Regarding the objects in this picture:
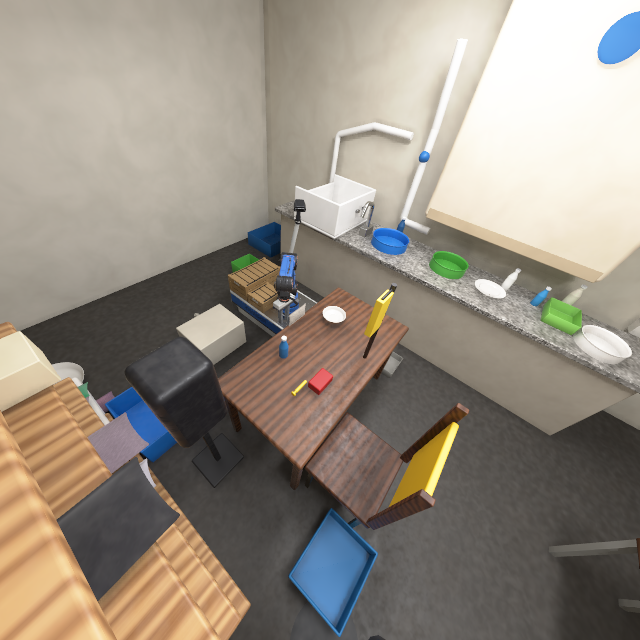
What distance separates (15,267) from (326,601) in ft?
11.038

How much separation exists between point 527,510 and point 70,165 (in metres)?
4.445

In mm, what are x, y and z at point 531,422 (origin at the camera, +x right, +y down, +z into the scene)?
(1929, 935, 2349)

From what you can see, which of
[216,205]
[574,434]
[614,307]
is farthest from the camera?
[216,205]

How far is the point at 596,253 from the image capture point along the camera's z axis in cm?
174.2

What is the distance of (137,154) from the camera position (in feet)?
7.922

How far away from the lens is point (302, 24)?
2462mm

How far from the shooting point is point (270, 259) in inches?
145.25

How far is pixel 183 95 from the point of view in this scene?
96.76 inches

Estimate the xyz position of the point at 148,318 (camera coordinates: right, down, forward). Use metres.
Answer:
(-1.790, -0.016, 2.687)

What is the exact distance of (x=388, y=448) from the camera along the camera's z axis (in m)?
1.598

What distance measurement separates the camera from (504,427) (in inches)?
91.04

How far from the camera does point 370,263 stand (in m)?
2.546

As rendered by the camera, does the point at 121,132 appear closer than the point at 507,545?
No

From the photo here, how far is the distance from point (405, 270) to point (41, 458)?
2369mm

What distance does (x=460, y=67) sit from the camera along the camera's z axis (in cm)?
196.0

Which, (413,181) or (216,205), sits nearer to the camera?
(413,181)

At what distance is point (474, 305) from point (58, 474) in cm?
245.6

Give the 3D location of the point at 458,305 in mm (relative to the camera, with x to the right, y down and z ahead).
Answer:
(1187, -124, 2207)

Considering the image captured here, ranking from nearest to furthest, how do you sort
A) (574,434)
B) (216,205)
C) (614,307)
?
1. (614,307)
2. (574,434)
3. (216,205)

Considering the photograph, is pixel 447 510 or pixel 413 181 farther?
pixel 413 181

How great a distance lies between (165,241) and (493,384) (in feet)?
12.524

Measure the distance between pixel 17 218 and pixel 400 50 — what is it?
3.365 meters
